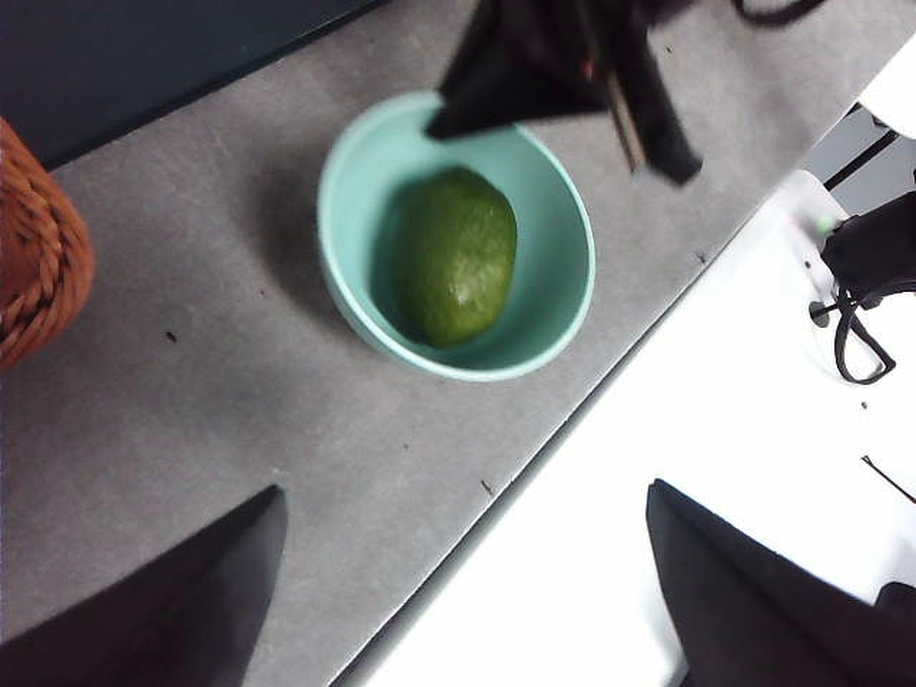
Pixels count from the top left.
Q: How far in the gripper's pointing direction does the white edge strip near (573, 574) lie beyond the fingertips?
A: Around 160 mm forward.
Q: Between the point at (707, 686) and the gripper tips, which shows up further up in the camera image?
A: In the camera image, the gripper tips appear further up.
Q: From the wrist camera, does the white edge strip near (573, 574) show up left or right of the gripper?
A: Right for the white edge strip near (573, 574).
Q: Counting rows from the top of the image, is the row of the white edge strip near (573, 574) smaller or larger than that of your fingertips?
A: The row number is larger for the white edge strip near (573, 574).
